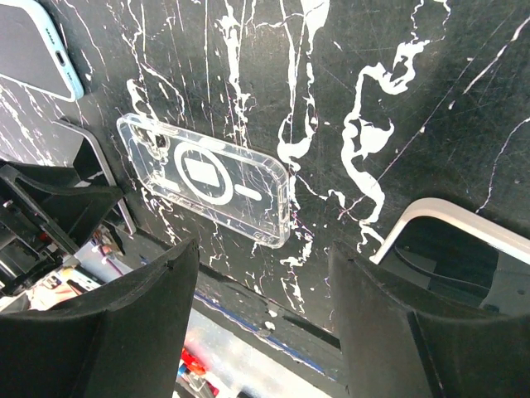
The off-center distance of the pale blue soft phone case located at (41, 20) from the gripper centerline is 16.1 centimeters to the left.
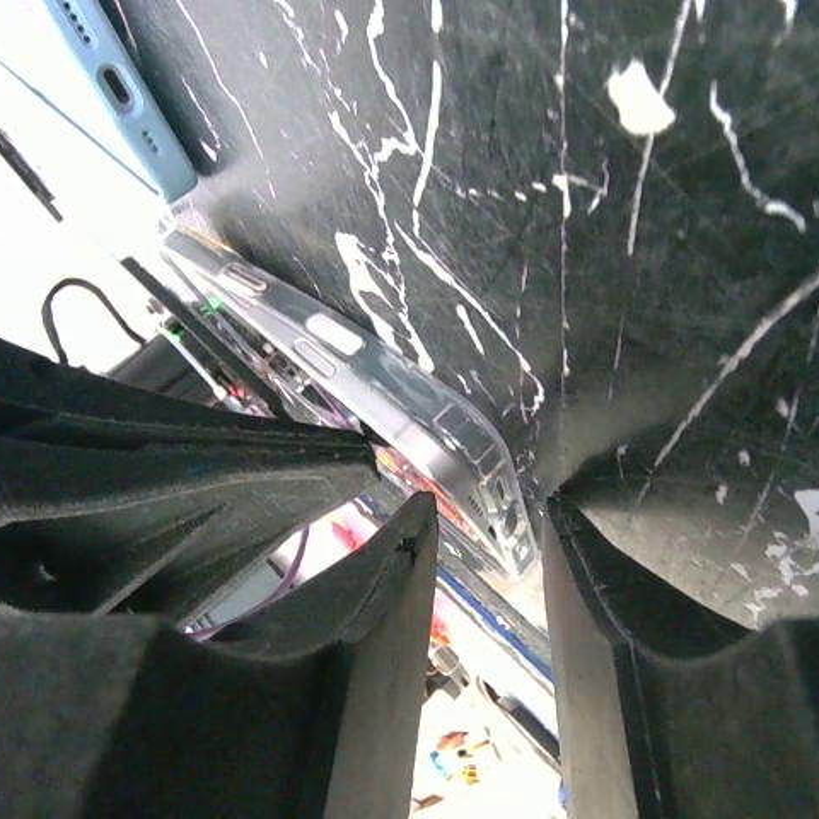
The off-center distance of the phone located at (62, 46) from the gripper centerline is 9.2 centimeters to the left.
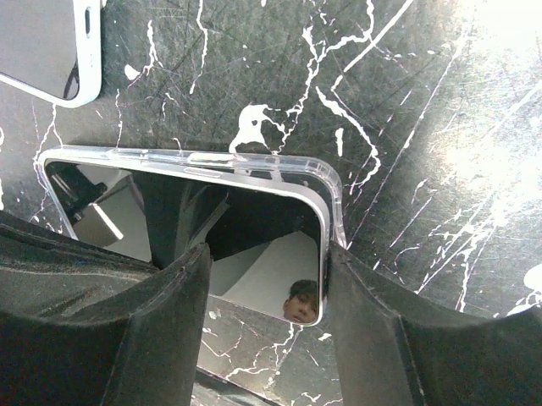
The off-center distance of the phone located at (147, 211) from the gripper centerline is 5.7 centimeters to the left.
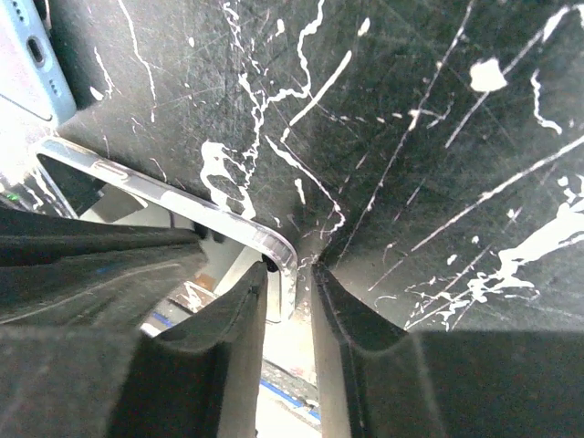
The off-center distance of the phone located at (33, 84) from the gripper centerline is 9.5 centimeters to the left.
